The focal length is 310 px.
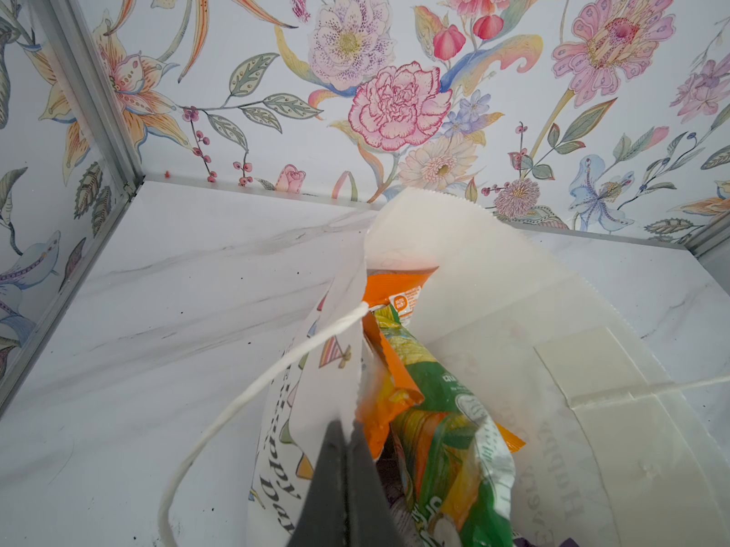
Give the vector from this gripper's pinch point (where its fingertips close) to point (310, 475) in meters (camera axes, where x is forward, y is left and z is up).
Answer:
(0.011, 0.013, -0.018)

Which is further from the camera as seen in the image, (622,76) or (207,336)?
(622,76)

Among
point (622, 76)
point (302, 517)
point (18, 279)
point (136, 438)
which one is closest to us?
point (302, 517)

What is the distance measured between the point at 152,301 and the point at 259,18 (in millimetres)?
368

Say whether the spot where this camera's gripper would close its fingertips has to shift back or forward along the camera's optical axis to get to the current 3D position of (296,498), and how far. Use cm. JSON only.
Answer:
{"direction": "forward", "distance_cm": 1.9}

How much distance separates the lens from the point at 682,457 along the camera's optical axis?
17.4 centimetres

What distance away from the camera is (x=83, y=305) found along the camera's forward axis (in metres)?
0.35

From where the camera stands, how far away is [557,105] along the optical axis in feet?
1.66

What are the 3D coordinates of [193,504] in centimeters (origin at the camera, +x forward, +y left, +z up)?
(27.8, 15.9, -20.1)

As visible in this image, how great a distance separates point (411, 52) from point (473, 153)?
200mm

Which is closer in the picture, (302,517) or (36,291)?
(302,517)

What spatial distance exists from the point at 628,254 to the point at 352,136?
1.950ft

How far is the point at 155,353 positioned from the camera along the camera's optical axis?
343mm

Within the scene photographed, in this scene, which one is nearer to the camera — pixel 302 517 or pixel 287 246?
pixel 302 517

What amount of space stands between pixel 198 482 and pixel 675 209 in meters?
0.97

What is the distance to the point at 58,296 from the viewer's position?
0.40 metres

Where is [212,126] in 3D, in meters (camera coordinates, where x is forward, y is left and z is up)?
(0.470, 0.244, 0.221)

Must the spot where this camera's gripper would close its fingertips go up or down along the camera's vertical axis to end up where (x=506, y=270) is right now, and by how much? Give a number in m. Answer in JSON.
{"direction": "up", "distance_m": 0.051}

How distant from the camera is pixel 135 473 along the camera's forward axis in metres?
0.28

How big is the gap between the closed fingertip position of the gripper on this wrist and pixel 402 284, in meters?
0.12

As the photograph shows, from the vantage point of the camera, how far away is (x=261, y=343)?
1.241ft

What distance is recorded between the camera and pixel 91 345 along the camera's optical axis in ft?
1.09

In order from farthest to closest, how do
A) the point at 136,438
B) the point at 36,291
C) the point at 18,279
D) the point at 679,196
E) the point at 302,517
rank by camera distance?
the point at 679,196 > the point at 36,291 > the point at 18,279 > the point at 136,438 > the point at 302,517

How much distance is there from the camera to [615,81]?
0.48 metres

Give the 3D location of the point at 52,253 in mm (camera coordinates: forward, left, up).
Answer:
(383, 419, 26)

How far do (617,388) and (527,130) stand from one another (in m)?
0.46

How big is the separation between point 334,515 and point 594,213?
31.95 inches
